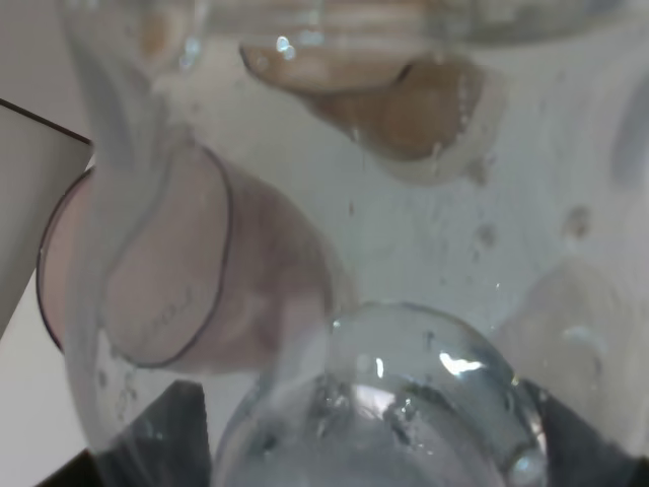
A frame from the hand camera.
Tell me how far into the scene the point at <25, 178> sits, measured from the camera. 33.5 centimeters
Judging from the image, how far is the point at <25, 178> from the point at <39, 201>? 1.7 centimeters
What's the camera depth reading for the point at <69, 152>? 32.5 centimeters
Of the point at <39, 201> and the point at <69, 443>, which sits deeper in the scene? The point at <39, 201>
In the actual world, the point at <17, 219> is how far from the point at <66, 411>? 11.1 centimeters
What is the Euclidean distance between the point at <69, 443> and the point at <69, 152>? 14.6 centimeters
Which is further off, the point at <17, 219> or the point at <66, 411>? The point at <17, 219>
